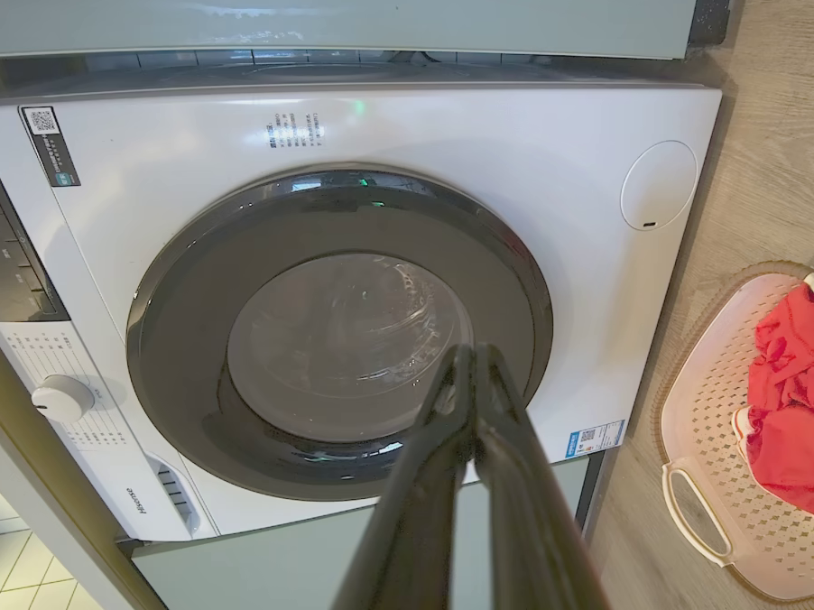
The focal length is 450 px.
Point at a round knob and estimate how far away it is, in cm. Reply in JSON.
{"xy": [63, 396], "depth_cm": 46.1}
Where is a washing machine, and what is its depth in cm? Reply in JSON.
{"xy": [232, 236], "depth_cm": 40.8}
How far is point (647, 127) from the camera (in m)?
0.51
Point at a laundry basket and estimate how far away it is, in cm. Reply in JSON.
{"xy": [809, 568], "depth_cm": 39.5}
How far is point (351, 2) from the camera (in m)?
0.39
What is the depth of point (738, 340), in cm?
45.1
